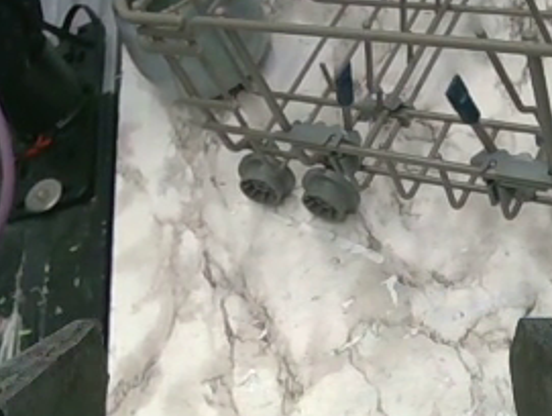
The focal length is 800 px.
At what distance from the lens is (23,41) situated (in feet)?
1.84

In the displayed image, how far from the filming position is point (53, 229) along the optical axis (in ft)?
1.87

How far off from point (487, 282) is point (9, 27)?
13.91 inches

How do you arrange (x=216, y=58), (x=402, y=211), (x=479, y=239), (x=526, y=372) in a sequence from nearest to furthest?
(x=526, y=372), (x=479, y=239), (x=402, y=211), (x=216, y=58)

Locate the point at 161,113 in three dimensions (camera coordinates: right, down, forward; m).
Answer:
(-0.083, -0.069, 0.603)

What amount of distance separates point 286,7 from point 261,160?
0.622 feet

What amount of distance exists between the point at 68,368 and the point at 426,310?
0.31 metres

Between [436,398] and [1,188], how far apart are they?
1.247 feet

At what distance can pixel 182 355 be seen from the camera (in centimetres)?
46.3

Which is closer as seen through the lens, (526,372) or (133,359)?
(526,372)

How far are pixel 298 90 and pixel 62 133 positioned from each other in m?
0.19

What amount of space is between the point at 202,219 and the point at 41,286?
11.6 cm

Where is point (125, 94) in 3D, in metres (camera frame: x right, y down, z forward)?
(-0.115, -0.086, 0.632)

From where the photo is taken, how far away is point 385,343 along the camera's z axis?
0.42 m

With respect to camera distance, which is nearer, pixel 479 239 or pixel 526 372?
pixel 526 372

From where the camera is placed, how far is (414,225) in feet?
1.49

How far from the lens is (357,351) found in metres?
0.42

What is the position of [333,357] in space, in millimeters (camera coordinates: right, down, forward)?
(31, 80, 424)

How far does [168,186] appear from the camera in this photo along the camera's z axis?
1.814 ft

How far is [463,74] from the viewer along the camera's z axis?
509mm

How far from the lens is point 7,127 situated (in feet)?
1.96

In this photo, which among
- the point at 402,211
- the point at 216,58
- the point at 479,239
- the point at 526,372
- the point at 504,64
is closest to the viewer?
the point at 526,372
